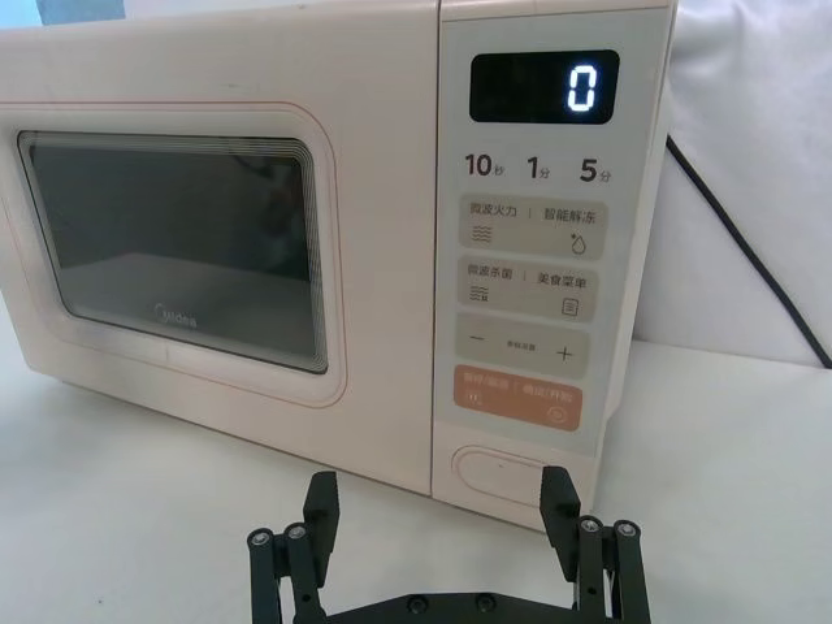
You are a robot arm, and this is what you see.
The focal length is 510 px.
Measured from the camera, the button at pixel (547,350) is 0.22 m away.
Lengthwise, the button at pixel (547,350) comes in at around 0.06 m.
